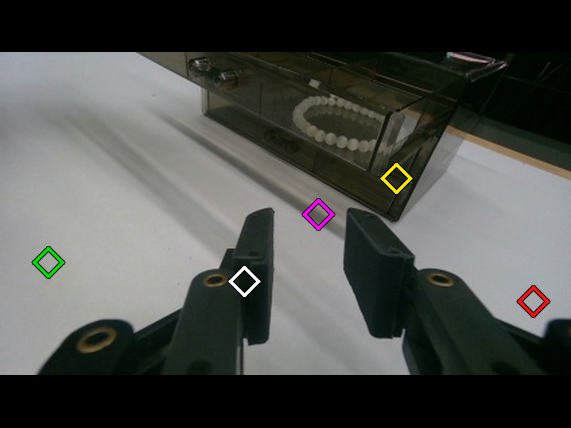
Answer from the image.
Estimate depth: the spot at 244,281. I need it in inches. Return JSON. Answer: {"answer_in": 2.8}
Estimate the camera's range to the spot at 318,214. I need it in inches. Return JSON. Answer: {"answer_in": 8.6}
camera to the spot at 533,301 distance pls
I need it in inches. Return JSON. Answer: {"answer_in": 7.2}
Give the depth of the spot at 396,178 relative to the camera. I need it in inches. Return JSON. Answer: {"answer_in": 8.1}
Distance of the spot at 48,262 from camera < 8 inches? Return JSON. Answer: {"answer": true}
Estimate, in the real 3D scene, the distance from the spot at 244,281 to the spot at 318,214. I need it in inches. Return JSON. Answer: {"answer_in": 6.0}
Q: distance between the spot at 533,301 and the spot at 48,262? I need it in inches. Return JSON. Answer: {"answer_in": 11.2}
